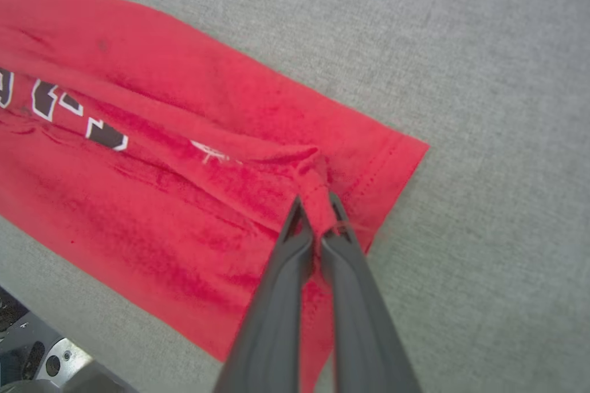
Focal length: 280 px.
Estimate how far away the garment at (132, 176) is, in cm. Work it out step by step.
Physical size: about 15.0 cm
Endpoints: (85, 271), (203, 34)
Size in pixels = sqrt((203 - 85)^2 + (271 - 34)^2) = 265 px
Distance = focal length * physical size / size in pixels = 280 * 15.0 / 265 = 15.8 cm
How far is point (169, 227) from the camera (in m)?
0.147
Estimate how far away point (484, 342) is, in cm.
12.5
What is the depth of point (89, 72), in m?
0.163
